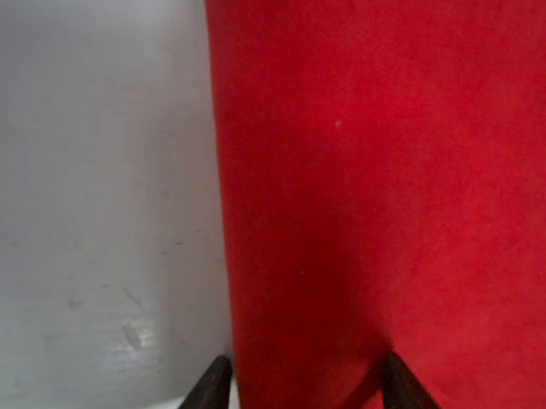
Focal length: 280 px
1. What's the z-distance of the point at <144, 159> from the camera, in cm? Roughly is fine.
Approximately 8 centimeters.
2. Which one is farther, camera-wise: the point at <448, 35> or the point at <305, 371>?
The point at <305, 371>.
3. How far off is the point at <114, 323> from whoever took this picture, in cm? Roughly is fine.
Approximately 9 centimeters.
4. Is the camera more than 10 centimeters away from the point at <169, 55>? (Y/N)
N.
5. I need the actual distance from the point at <114, 323> to the point at <305, 371>, not the on-screen one. Answer in cm. Roughly is fine.
Approximately 6 centimeters.
